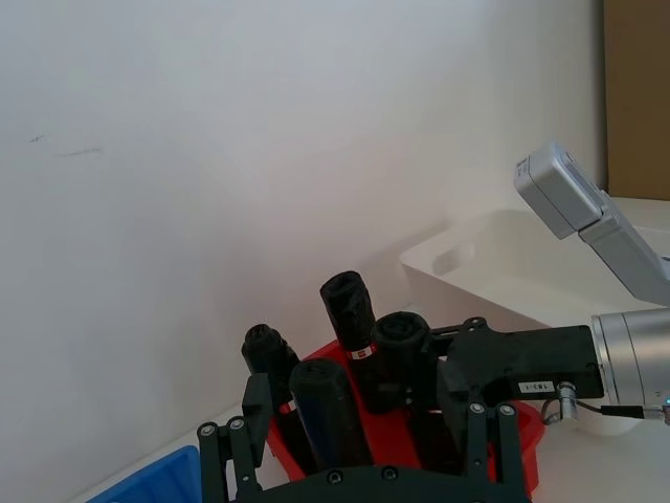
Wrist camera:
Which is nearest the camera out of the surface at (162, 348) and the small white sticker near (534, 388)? small white sticker near (534, 388)
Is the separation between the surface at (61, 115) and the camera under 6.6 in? No
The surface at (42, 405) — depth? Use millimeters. 431
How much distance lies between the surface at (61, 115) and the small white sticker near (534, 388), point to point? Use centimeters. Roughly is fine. 47
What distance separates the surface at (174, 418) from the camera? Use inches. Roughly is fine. 20
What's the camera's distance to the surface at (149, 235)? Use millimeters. 455
